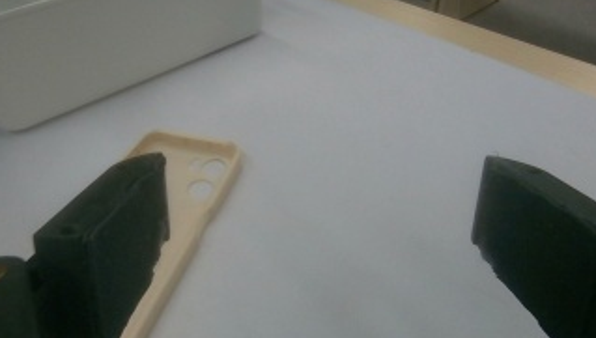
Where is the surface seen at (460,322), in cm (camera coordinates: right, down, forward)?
(8.0, 7.5, 20.6)

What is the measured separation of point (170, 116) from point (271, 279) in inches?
6.72

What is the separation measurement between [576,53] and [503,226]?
2.00 m

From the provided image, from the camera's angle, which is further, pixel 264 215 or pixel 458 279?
pixel 264 215

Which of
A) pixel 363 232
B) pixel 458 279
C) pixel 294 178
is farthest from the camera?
pixel 294 178

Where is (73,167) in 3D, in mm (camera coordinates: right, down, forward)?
(-162, -1, 287)

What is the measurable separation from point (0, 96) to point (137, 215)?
0.29m

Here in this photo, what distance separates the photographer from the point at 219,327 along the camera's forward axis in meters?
0.21

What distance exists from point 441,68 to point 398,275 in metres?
0.22

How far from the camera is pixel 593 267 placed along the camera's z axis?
69 millimetres

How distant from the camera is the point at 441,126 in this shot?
12.34 inches

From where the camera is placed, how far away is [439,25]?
48.2 cm

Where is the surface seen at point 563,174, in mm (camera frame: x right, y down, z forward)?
(176, 3, 275)

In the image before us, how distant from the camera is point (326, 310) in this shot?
211mm

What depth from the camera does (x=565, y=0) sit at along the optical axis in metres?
2.06

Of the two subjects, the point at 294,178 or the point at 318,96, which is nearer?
the point at 294,178

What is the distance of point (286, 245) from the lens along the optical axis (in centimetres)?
23.9

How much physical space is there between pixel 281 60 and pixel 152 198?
1.059ft

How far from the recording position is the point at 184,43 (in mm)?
365

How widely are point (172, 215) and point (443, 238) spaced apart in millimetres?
164

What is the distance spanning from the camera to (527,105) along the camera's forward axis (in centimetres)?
33.0

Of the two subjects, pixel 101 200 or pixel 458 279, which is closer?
pixel 101 200

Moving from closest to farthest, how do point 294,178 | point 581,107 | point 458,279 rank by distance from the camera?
point 458,279
point 294,178
point 581,107
